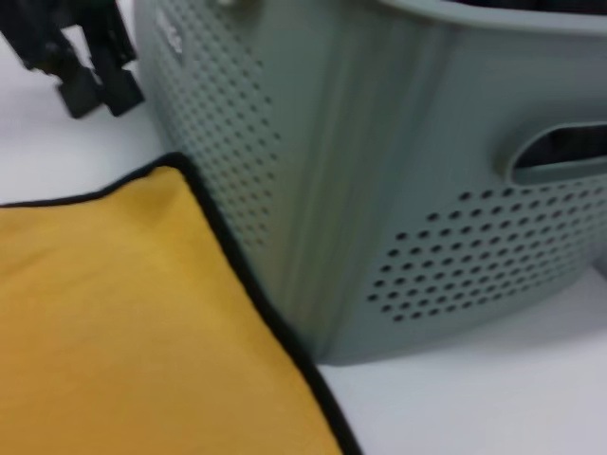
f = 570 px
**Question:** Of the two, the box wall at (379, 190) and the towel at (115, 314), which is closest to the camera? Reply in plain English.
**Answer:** From the camera's viewpoint, the closer of the box wall at (379, 190) and the towel at (115, 314) is the box wall.

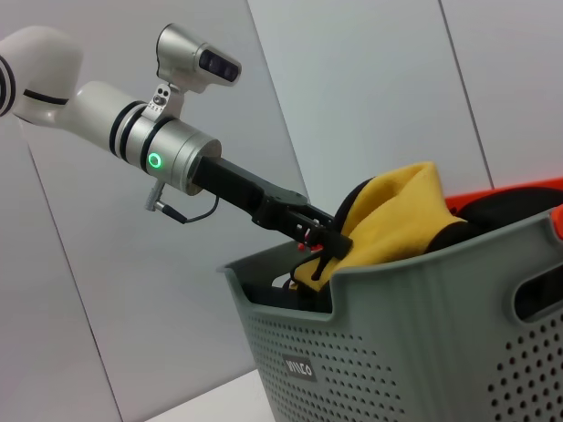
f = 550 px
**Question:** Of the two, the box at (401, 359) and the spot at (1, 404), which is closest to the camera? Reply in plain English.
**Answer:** From the camera's viewpoint, the closer of the box at (401, 359) and the spot at (1, 404) is the box at (401, 359).

